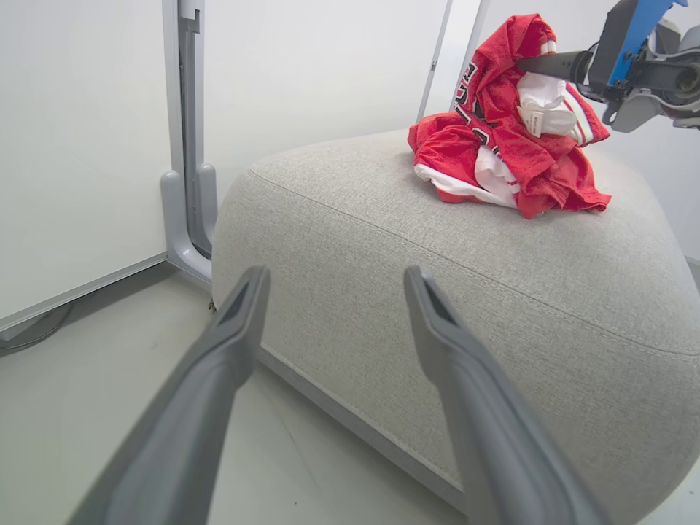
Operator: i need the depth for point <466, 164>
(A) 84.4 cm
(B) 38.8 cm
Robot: B
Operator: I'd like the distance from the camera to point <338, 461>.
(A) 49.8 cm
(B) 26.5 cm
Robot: A
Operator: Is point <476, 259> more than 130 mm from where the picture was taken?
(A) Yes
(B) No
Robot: A
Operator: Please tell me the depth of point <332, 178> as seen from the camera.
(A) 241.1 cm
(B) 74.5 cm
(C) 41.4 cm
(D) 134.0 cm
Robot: C
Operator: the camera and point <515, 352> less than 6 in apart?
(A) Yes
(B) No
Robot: B
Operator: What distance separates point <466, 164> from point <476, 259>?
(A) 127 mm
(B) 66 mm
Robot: A
